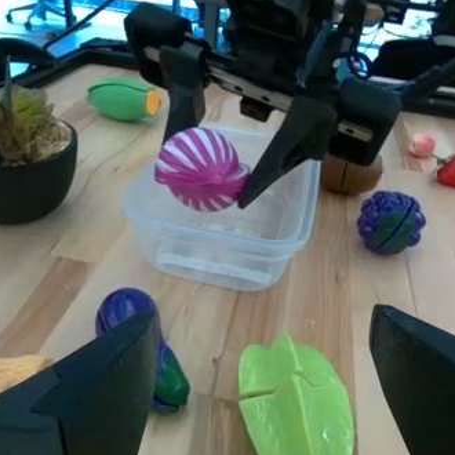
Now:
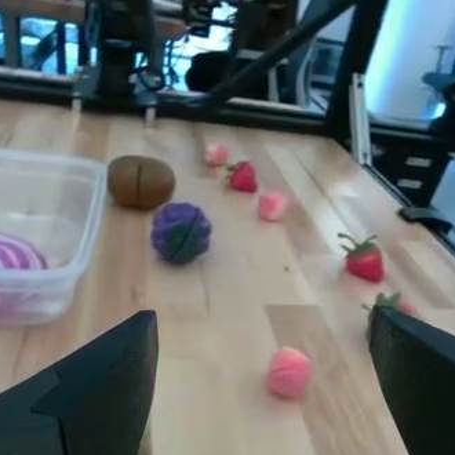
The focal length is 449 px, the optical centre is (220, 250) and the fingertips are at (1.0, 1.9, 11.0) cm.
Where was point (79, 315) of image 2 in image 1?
[285, 288]
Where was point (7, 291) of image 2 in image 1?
[226, 256]
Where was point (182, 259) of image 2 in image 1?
[389, 250]
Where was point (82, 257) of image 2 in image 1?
[301, 232]
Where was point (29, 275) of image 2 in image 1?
[247, 243]
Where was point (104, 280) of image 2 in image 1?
[308, 259]
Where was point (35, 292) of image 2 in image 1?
[250, 261]
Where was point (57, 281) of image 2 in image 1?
[271, 253]
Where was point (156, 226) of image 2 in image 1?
[364, 213]
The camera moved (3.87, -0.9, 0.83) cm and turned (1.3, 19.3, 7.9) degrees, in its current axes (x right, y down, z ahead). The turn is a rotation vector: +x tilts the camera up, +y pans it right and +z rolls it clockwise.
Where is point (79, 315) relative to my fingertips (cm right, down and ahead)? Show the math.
In image 1: (285, 288)
Lens distortion: small
With the camera's turn undone = (285, 288) rotated by (-1.3, -19.3, -7.9) degrees = (138, 300)
Disparity in x = 138 - 79 = 59 px
Pixels from centre = 138 - 220 = -82 px
Depth = (focal length * move right - pixels from centre * move ahead) / disparity = (449 * 3.87 - (-82) * 0.83) / 59 = (1737.63 - (-68.06)) / 59 = 1805.69 / 59 = 30.6 cm
Right of the camera = (x - centre x) * depth / focal length = (79 - 220) * 30.6 / 449 = -9.6 cm
Down from the camera = (y - centre y) * depth / focal length = (315 - 250) * 30.6 / 449 = 4.4 cm
Offset = (right, down, depth) - fingertips = (-9.6, 4.4, 30.6) - (1.0, 1.9, 11.0) = (-10.6, 2.5, 19.6) cm
Between the fingers? no
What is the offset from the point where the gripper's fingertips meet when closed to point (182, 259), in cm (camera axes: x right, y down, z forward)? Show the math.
In image 1: (389, 250)
Lens distortion: small
With the camera's turn undone = (389, 250) rotated by (-1.3, -19.3, -7.9) degrees = (230, 248)
Disparity in x = 230 - 182 = 48 px
Pixels from centre = 230 - 220 = 10 px
Depth = (focal length * move right - pixels from centre * move ahead) / disparity = (449 * 3.87 - 10 * 0.83) / 48 = (1737.63 - 8.3) / 48 = 1729.33 / 48 = 36.0 cm
Right of the camera = (x - centre x) * depth / focal length = (182 - 220) * 36.0 / 449 = -3.0 cm
Down from the camera = (y - centre y) * depth / focal length = (259 - 250) * 36.0 / 449 = 0.7 cm
Offset = (right, down, depth) - fingertips = (-3.0, 0.7, 36.0) - (1.0, 1.9, 11.0) = (-4.0, -1.2, 25.0) cm
Between the fingers? no
